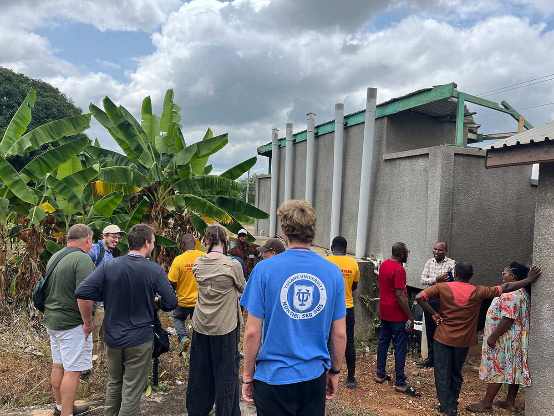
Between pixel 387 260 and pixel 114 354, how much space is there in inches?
128

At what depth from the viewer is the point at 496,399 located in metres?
4.57

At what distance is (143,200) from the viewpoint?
6785mm

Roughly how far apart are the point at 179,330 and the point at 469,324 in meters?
3.46

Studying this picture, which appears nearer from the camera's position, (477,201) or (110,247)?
(110,247)

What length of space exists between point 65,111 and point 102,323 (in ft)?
77.5

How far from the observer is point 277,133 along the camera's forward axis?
11.0 meters

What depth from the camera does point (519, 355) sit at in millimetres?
4031

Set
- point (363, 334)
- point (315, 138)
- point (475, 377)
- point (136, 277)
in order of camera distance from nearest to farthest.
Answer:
point (136, 277) → point (475, 377) → point (363, 334) → point (315, 138)

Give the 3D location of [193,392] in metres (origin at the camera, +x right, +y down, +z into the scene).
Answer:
(-0.76, 1.69, 3.42)

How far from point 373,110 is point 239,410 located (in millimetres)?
5548

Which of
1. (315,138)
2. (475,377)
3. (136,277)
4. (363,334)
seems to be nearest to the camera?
(136,277)

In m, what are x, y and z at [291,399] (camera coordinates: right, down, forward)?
(0.08, 1.07, 2.09)

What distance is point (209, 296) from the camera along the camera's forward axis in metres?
3.45

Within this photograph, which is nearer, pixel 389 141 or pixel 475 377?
pixel 475 377

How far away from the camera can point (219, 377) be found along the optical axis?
334 centimetres

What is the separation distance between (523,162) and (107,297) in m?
4.22

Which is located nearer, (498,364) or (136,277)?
(136,277)

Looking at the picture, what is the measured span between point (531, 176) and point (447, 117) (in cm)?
193

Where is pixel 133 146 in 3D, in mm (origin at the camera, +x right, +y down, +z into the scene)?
(-2812, -1196, 7316)

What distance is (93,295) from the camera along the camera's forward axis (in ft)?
10.3

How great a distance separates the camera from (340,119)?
788 cm

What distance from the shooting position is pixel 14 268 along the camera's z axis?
7027 mm
